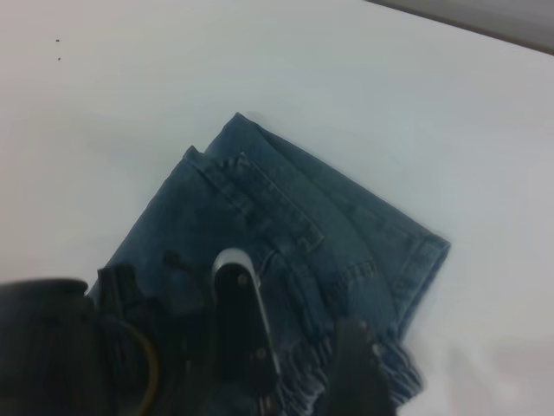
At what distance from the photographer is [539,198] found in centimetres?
40.8

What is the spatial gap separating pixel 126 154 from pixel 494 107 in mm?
348

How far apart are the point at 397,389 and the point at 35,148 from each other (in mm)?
446

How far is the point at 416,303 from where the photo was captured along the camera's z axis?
40.9 centimetres

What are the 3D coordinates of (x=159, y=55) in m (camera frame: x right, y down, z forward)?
(-0.120, -0.168, 0.563)

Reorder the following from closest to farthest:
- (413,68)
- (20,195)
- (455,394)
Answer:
(455,394) < (413,68) < (20,195)

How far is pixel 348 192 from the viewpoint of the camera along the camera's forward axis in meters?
0.450

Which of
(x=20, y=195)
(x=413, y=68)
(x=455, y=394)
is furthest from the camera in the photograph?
(x=20, y=195)

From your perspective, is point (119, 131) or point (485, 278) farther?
point (119, 131)

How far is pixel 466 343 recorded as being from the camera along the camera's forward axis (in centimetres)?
39.3

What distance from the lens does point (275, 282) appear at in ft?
1.387

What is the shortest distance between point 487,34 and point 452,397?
1.031 feet

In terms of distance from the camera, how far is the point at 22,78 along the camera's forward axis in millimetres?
613

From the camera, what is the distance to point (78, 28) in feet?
1.999

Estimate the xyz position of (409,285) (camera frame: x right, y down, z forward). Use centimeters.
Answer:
(10.6, 5.6, 40.8)

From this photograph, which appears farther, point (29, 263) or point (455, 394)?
point (29, 263)

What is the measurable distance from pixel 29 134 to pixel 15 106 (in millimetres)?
48

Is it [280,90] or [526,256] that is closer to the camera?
[526,256]

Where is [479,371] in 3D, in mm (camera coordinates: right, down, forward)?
(150, 115, 386)

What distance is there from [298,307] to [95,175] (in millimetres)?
266

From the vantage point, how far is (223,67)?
0.534m

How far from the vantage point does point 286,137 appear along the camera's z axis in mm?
489

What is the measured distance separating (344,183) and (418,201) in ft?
0.207
